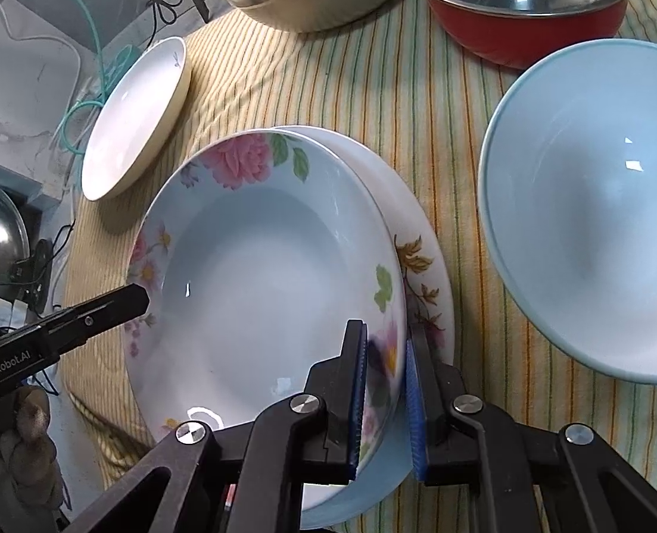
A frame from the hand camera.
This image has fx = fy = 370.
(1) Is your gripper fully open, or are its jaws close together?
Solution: The jaws are close together, with only a narrow gap between them.
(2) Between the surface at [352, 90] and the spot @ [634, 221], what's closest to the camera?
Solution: spot @ [634, 221]
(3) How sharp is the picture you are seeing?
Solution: Mostly clear and in focus
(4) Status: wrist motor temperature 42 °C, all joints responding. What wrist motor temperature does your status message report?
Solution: The wrist motor temperature is reported as 42 °C.
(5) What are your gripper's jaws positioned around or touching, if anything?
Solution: The rim of a flowered dish
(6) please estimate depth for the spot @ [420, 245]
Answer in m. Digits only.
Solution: 0.130
